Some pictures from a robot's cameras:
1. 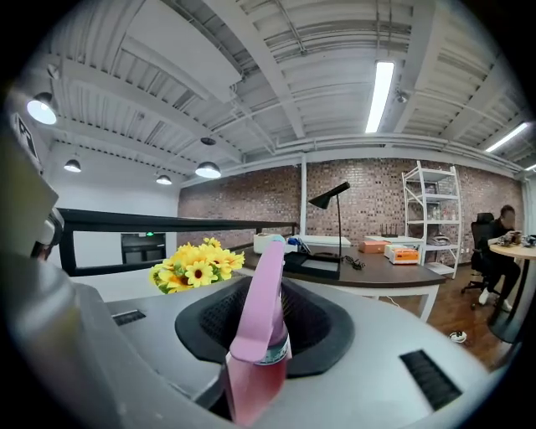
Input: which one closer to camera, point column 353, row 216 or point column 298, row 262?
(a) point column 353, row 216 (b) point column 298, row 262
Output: b
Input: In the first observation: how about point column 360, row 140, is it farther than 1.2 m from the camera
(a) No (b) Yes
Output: b
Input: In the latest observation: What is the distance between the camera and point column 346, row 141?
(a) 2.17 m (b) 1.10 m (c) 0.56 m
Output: a
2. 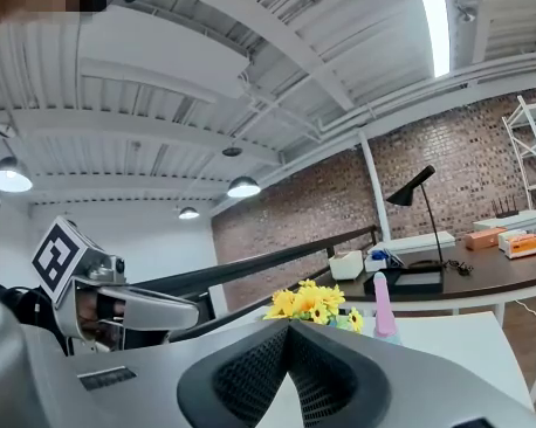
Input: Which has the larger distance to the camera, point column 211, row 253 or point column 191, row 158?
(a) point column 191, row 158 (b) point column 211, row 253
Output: b
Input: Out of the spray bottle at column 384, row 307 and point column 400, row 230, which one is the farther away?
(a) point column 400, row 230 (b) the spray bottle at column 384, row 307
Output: a
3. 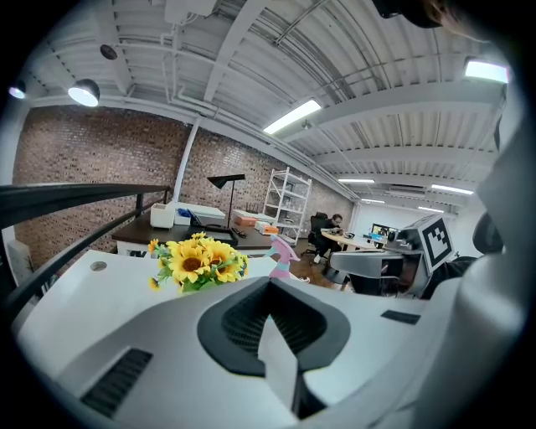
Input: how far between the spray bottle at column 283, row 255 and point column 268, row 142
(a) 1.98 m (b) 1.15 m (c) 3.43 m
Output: c
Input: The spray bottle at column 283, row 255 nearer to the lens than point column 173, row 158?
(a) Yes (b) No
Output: a
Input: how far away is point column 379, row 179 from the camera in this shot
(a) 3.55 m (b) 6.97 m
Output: a
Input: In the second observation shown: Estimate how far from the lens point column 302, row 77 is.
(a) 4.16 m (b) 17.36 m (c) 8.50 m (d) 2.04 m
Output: d
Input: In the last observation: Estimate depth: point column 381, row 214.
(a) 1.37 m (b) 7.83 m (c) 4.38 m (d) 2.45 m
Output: c
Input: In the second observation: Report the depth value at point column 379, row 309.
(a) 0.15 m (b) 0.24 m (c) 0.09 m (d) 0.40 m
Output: a
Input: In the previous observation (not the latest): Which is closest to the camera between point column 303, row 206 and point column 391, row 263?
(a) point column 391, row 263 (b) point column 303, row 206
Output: a
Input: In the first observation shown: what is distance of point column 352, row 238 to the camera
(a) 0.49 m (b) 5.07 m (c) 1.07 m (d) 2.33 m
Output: d
